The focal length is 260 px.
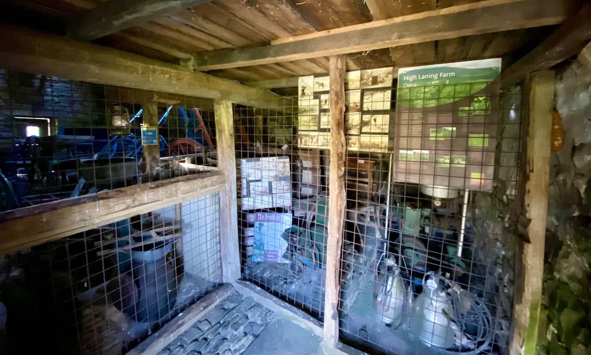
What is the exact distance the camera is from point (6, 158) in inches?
95.8

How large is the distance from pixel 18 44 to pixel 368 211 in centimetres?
218

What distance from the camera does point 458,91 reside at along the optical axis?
1511mm

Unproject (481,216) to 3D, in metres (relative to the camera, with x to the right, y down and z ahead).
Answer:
(1.60, 0.33, 2.19)

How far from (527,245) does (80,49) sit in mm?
2355

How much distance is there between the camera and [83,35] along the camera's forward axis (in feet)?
3.84

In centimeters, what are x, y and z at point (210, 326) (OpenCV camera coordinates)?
(-68, 119, 204)

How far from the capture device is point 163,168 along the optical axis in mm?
2285

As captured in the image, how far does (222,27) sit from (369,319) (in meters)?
2.33

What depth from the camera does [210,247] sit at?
244cm

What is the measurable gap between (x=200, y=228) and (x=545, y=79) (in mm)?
2652

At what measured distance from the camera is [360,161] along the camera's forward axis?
2209 mm

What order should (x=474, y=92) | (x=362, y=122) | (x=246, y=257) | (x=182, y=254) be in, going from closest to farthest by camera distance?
(x=474, y=92)
(x=362, y=122)
(x=182, y=254)
(x=246, y=257)

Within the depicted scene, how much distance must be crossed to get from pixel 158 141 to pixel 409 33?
6.47 feet

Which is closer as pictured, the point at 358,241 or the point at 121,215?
the point at 121,215

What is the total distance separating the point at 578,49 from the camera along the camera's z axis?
94cm

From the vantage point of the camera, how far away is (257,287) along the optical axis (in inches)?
92.9

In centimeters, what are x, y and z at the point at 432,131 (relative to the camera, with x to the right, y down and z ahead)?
(87, -29, 162)

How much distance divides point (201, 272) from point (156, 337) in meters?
0.79

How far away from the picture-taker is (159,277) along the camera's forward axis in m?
2.07

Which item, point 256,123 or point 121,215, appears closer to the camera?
point 121,215

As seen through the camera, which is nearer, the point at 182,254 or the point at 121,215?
the point at 121,215

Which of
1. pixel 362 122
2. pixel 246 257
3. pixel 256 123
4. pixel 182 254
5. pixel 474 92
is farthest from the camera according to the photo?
pixel 256 123
